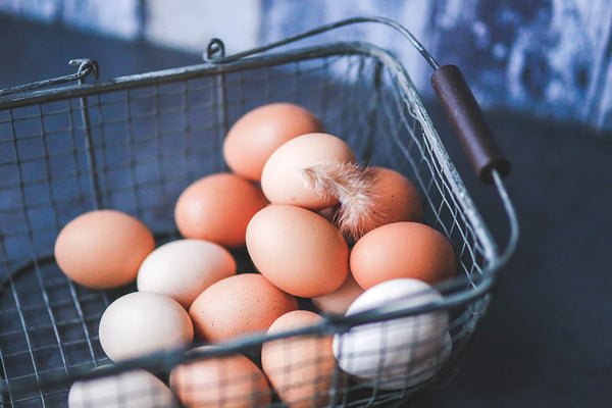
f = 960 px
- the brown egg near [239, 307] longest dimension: 5.6 centimeters
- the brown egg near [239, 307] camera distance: 52.4 centimeters
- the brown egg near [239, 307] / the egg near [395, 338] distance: 9.6 centimeters
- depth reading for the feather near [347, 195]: 53.3 centimeters
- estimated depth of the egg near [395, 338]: 47.2 centimeters
